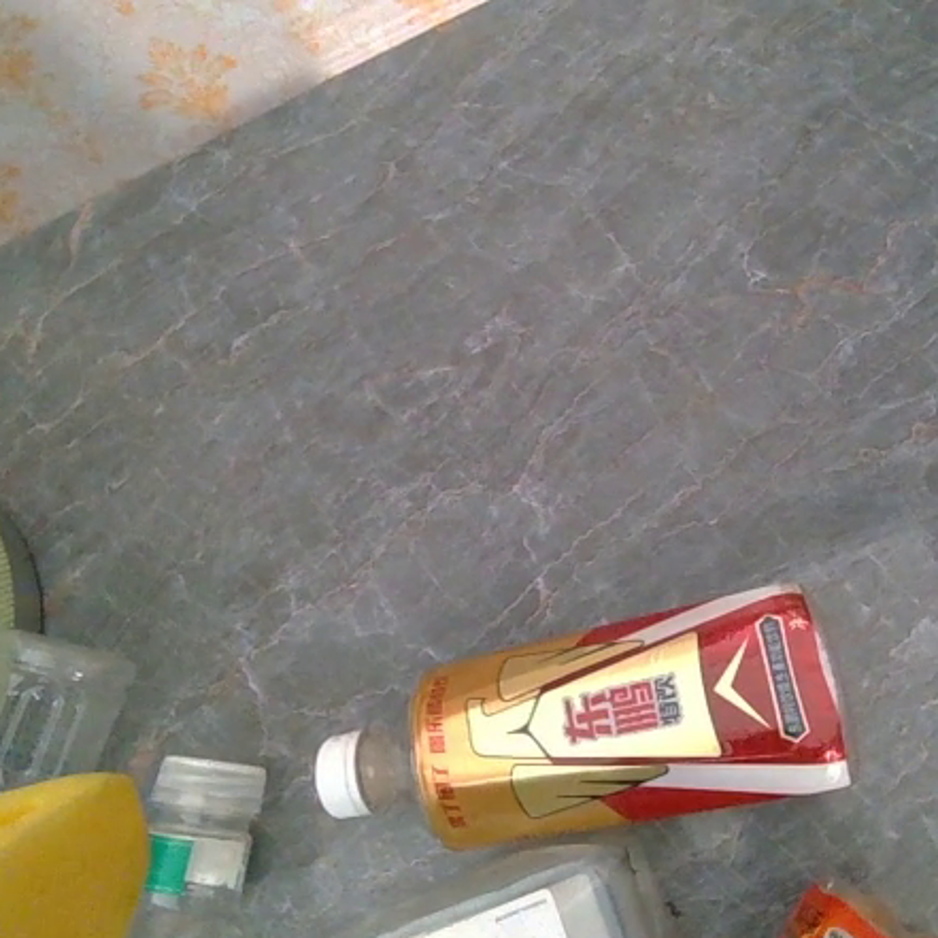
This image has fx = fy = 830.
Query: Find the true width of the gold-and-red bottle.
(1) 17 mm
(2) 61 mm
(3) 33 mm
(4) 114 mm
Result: (2)
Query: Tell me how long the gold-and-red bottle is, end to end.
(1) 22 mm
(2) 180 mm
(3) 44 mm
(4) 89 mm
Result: (2)
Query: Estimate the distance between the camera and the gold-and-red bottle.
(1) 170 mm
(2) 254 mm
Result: (2)
